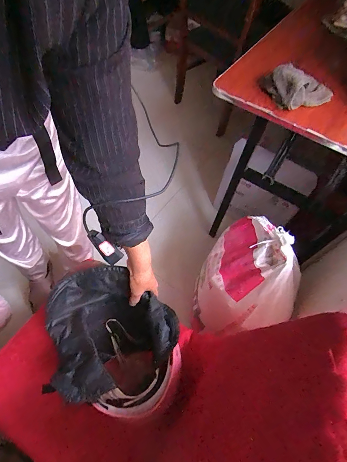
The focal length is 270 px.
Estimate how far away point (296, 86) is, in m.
0.66
